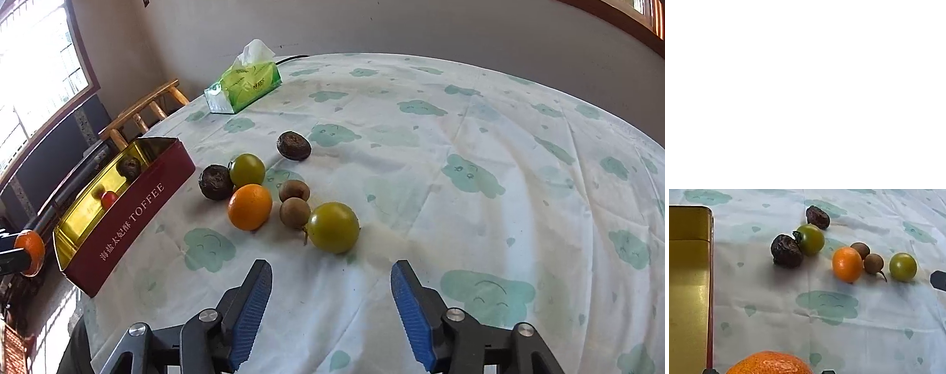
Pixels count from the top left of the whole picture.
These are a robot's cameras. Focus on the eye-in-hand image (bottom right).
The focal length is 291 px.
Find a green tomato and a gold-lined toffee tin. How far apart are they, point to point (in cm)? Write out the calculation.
Green tomato: at (811, 240), depth ≈ 32.6 cm
Gold-lined toffee tin: at (672, 227), depth ≈ 31.2 cm
Difference across the image ≈ 16.0 cm
Depth difference = 32.6 - 31.2 = 1.4 cm
Total distance = √(difference across the image² + depth difference²) = √(16.0² + 1.4²) = 16.1 cm
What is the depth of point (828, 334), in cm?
27.3
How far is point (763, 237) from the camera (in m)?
0.354
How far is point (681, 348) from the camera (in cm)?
24.2
